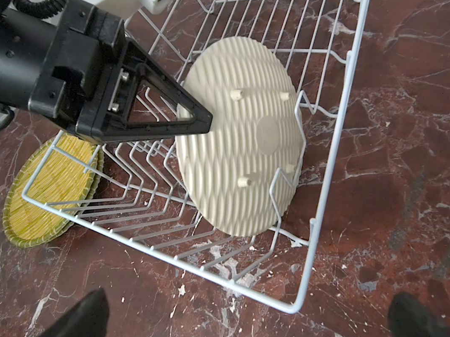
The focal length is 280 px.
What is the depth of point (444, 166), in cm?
29.1
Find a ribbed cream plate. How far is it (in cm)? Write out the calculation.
Position in the image: (239, 81)
Endpoints: (233, 234), (246, 38)
Apparent span = sqrt((246 - 233)^2 + (234 - 38)^2) = 196 px
Real span ≈ 17.2 cm
Distance = focal length * real span / apparent span = 280 * 17.2 / 196 = 24.6 cm
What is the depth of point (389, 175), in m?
0.306
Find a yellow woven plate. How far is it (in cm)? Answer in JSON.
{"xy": [31, 225], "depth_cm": 42.9}
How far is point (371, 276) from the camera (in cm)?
27.3
